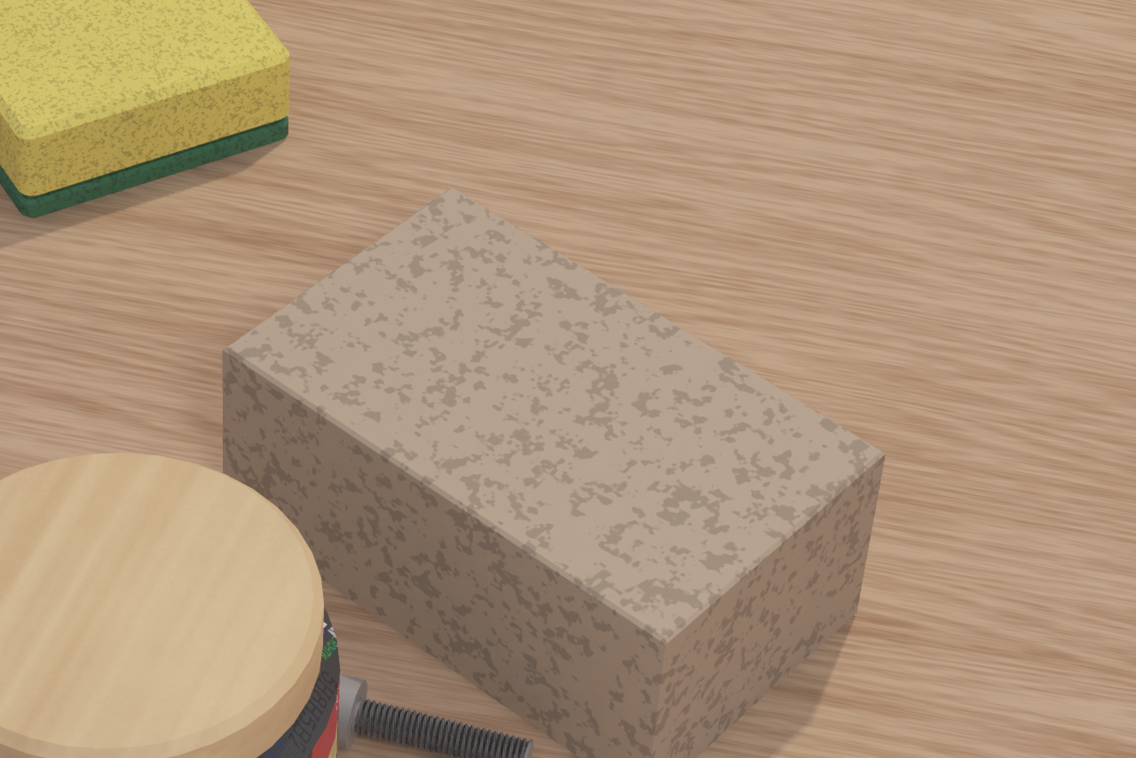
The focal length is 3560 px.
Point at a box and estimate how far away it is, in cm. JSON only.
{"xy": [551, 484], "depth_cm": 74.7}
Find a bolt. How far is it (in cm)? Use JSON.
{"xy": [418, 728], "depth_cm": 75.1}
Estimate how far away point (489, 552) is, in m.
0.743
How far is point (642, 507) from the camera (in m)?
0.744
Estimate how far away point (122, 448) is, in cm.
81.9
